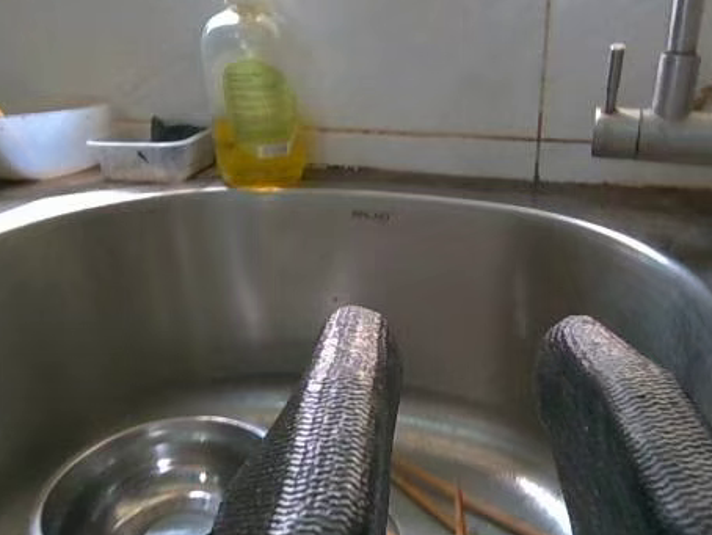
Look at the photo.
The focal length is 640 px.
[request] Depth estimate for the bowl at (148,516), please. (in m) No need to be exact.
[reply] 0.44 m
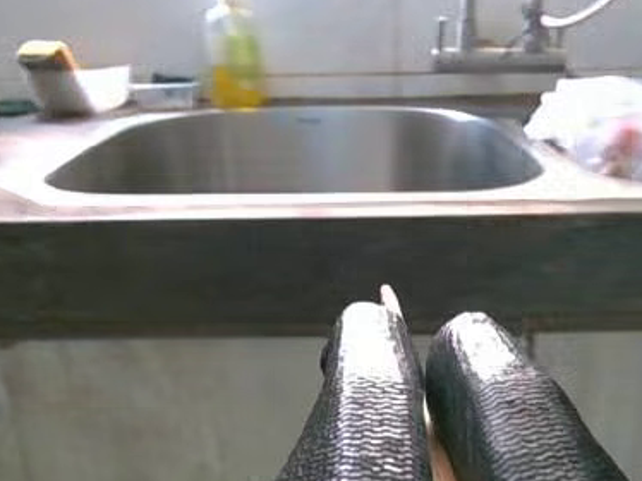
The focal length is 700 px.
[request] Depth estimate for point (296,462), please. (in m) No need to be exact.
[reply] 0.07 m
